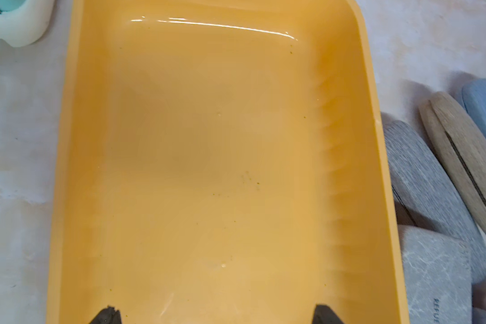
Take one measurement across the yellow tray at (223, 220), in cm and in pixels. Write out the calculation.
Actual span ≈ 24.5 cm
Opposite edges: (55, 190), (390, 190)
Span in the image = 390 − 55 = 335 px
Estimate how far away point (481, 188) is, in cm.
28.4
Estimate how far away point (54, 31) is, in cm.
27.9
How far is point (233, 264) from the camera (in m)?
0.265
